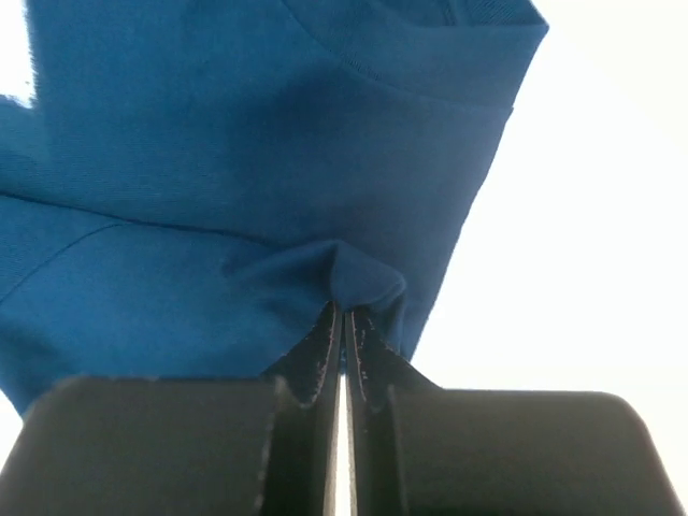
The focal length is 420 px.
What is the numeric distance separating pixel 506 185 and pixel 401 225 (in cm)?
4.1

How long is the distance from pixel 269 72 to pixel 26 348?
15.3cm

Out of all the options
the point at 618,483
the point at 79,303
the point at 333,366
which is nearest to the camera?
the point at 618,483

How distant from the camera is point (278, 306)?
163 mm

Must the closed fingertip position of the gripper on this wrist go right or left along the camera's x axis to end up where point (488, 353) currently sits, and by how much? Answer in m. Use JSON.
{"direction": "right", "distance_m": 0.059}

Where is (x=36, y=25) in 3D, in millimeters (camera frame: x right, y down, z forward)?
(-113, -87, 153)

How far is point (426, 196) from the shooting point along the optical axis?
15.0 centimetres

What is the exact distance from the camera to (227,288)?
6.41 inches

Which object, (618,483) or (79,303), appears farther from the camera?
(79,303)

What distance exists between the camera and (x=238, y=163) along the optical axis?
0.509ft

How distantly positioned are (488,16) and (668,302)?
0.12 metres

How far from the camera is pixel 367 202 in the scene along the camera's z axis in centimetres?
15.2

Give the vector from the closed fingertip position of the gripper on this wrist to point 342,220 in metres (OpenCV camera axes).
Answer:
(0.000, -0.033, 0.006)

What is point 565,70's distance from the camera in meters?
0.14

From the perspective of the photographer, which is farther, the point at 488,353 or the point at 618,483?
the point at 488,353

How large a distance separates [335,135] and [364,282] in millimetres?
53

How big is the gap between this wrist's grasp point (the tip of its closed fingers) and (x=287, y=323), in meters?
0.03

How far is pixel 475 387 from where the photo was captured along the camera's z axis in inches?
6.72

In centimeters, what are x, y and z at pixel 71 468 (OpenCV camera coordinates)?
(-2.0, 1.5, 3.0)

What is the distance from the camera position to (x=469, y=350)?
0.550ft

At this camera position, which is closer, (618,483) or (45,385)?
(618,483)

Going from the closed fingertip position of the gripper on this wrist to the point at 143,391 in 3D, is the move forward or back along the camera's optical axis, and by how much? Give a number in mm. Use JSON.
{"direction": "back", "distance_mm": 116}

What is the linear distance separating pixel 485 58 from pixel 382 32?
3.5cm

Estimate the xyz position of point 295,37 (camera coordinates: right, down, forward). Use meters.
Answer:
(-0.017, -0.077, 0.141)

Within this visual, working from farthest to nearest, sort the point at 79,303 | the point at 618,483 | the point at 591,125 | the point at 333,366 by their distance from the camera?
the point at 79,303 > the point at 591,125 > the point at 333,366 > the point at 618,483

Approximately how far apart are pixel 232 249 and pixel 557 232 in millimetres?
121

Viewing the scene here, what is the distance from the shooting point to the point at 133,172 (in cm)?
16.1
